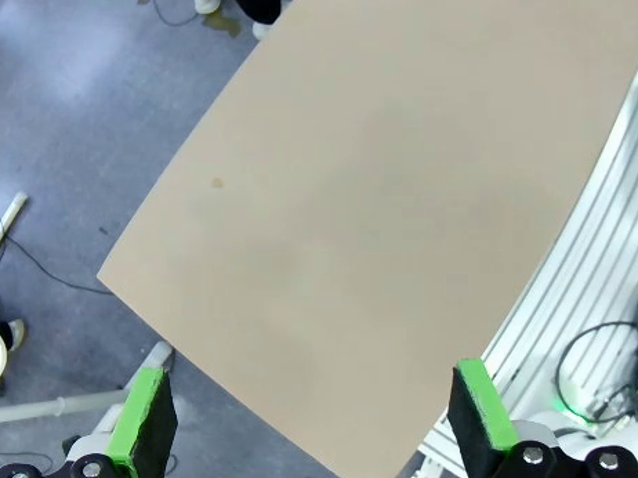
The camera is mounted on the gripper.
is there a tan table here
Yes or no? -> yes
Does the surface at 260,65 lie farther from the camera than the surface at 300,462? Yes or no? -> no
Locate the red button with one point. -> I don't see any red button in this image.
